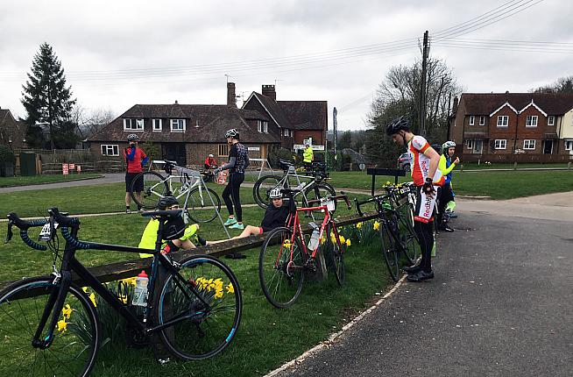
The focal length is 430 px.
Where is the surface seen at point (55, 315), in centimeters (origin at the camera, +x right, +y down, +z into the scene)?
(-147, 81, 276)

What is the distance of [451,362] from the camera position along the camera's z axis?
141 inches

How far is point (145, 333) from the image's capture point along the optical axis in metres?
3.23

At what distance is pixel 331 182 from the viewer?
20594 mm

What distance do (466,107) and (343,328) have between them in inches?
2320

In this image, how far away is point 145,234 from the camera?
15.9 ft

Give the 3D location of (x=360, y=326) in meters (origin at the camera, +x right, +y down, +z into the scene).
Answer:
(0.74, 1.38, 4.33)

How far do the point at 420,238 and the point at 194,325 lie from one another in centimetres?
339

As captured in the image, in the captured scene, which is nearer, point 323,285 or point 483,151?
point 323,285

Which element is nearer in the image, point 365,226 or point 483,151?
point 365,226

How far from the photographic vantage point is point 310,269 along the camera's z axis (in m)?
5.00

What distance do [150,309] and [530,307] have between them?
4102 millimetres

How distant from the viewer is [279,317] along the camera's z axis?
4.39 meters

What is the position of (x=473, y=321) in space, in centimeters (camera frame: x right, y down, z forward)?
(193, 137, 447)

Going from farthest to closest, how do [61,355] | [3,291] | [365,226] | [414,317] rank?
[365,226] → [414,317] → [61,355] → [3,291]

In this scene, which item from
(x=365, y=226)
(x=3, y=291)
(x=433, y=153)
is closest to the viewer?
(x=3, y=291)

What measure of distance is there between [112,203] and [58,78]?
4693 centimetres

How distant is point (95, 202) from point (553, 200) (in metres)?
15.5

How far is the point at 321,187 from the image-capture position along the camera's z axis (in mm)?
10906

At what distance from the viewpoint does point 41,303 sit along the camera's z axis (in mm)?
3084

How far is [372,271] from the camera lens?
6.21 metres

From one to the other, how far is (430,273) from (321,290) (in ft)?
5.67

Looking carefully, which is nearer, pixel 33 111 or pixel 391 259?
pixel 391 259
